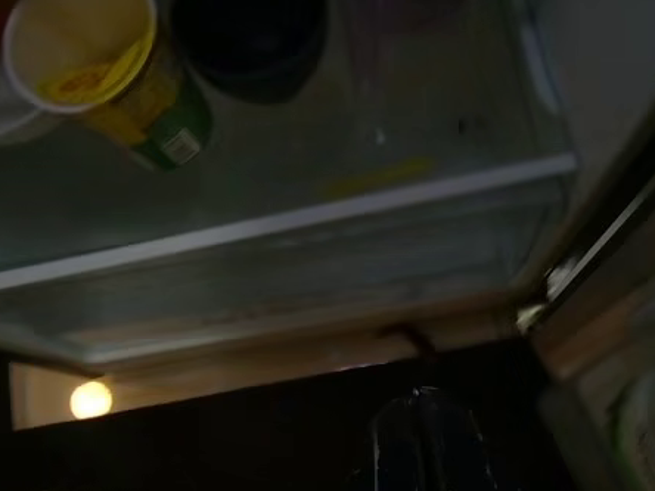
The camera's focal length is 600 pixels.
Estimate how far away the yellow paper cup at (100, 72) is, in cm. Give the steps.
True span ≈ 8.3 cm
Edges: (34, 106), (165, 41)
Apparent span = √((165 - 34)² + (106 - 41)²) = 146 px
Distance = focal length × true span / apparent span = 600 × 8.3 / 146 = 34.1 cm
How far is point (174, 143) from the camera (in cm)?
38.8
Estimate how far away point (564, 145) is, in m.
0.380
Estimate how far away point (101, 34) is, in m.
0.358
